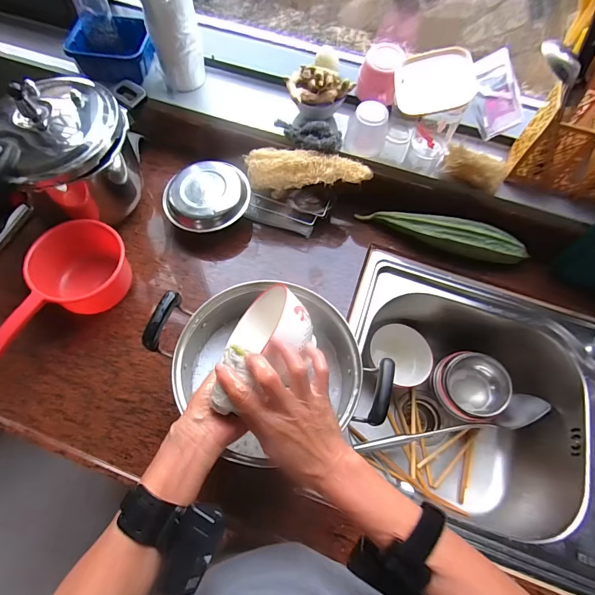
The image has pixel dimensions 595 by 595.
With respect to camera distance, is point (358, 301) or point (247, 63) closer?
point (358, 301)

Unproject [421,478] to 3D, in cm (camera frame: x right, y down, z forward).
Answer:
(23.3, 34.5, 68.3)

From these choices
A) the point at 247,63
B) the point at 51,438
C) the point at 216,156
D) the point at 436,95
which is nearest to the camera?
the point at 51,438

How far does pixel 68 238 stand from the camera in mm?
548

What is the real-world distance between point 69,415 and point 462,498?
0.705 metres

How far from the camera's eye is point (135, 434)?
48.7cm

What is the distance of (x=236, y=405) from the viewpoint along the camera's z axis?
32.7cm

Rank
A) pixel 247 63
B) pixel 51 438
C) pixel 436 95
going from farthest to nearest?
pixel 247 63, pixel 436 95, pixel 51 438

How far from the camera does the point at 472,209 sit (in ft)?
2.149

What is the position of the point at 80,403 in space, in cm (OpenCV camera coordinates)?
(-32.0, 15.6, 50.0)

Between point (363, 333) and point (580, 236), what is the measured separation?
37.5 cm

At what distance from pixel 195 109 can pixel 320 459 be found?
67.4cm

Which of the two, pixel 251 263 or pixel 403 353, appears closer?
pixel 251 263

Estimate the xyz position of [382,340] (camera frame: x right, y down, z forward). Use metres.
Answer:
(0.185, 0.097, 0.800)

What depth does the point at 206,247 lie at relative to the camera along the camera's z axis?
0.672 metres

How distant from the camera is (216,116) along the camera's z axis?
721 mm

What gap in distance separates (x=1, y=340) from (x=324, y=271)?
49.6 cm

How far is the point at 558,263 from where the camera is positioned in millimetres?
637

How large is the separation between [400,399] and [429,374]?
3.35 inches

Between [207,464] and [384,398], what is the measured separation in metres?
0.187

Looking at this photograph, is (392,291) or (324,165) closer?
(324,165)

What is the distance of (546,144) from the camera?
568 millimetres

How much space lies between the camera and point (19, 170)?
49.5 cm
